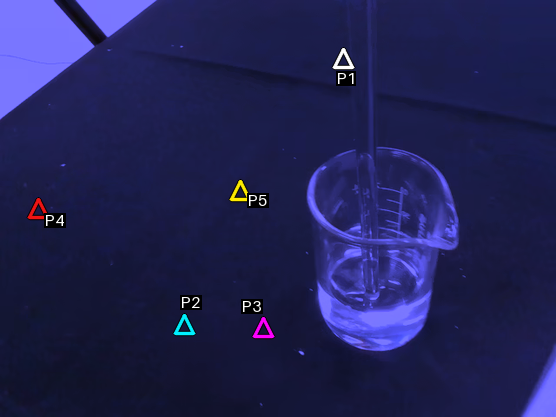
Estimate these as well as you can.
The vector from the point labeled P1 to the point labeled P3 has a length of 30.6 centimeters.
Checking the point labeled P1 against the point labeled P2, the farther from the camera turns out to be the point labeled P1.
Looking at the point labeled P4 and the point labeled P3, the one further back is the point labeled P4.
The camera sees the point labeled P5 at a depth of 40.6 centimeters.
